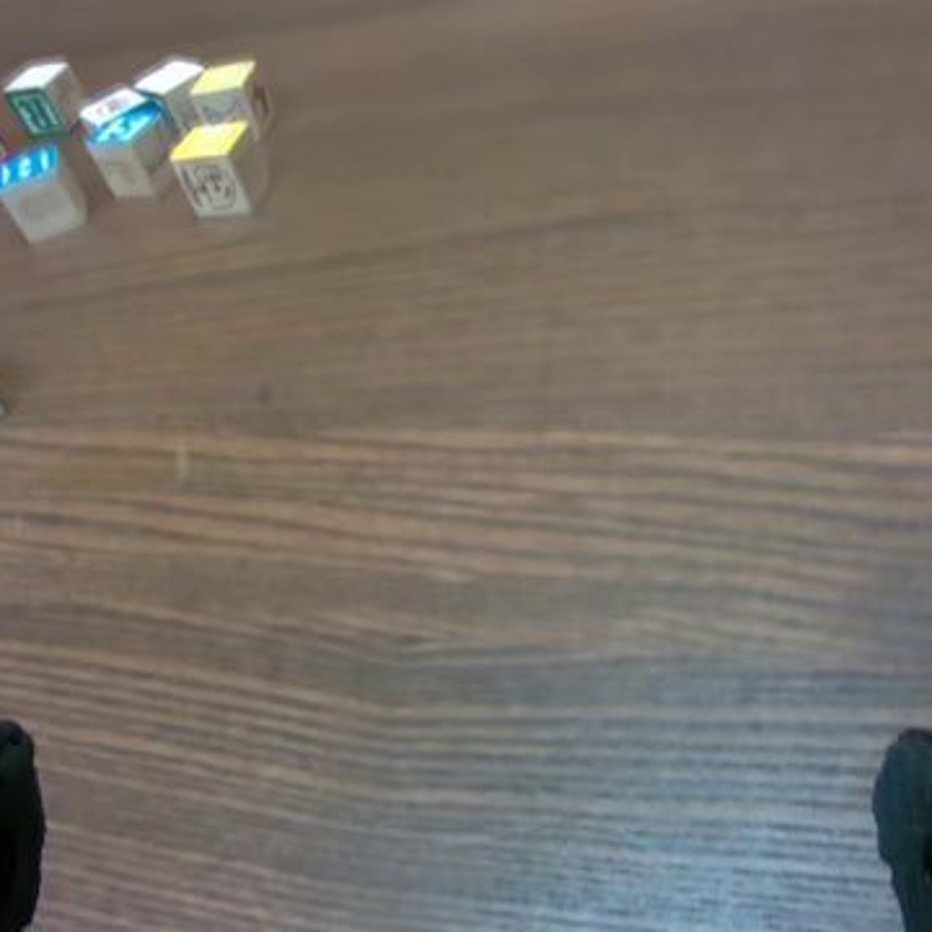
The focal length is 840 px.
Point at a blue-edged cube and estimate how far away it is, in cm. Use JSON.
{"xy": [37, 190], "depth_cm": 39.8}
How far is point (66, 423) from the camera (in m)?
0.309
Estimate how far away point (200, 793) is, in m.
0.200
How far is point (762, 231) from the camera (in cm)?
30.1
